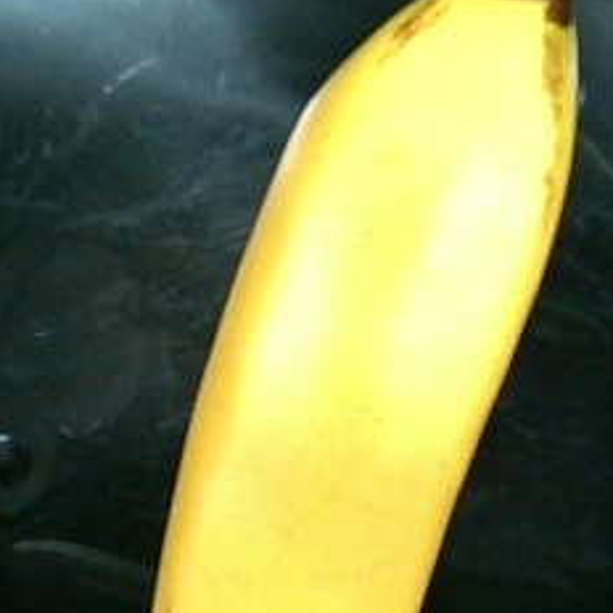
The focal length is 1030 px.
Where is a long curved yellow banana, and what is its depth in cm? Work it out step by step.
Pixel: (344, 487)
Endpoints: (188, 426), (454, 496)
Size in the image = √((454 − 188)² + (496 − 426)²) = 275 px
Actual size ≈ 3.1 cm
Distance from the camera = focal length × actual size ÷ size in the image = 1030 × 3.1 ÷ 275 = 11.6 cm
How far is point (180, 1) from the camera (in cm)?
16.2
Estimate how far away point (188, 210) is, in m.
0.171
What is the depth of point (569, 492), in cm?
17.7
